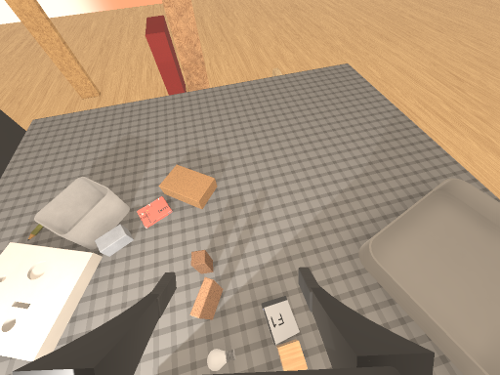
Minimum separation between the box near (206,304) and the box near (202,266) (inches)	0.9 in
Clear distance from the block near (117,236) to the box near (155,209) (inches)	1.1 in
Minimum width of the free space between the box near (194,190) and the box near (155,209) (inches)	0.3 in
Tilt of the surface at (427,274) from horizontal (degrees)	0°
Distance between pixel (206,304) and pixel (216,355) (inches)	3.0 in
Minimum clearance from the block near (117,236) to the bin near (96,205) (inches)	0.3 in
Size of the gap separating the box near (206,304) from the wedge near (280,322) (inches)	2.5 in
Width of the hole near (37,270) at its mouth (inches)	1.2 in
